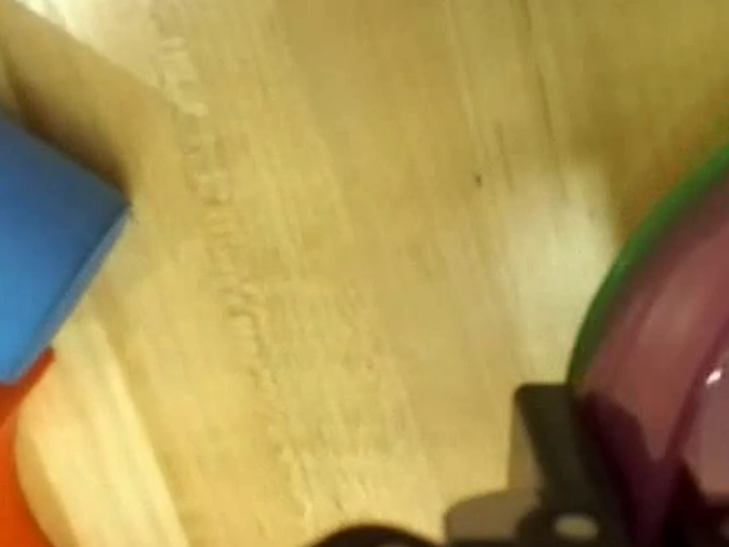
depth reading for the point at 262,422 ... 25.3 centimeters
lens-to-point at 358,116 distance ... 21.6 centimeters
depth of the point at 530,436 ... 15.2 centimeters
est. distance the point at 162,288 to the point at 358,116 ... 5.5 centimeters
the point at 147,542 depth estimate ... 27.7 centimeters
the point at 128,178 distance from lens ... 23.3 centimeters
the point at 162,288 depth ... 24.3 centimeters
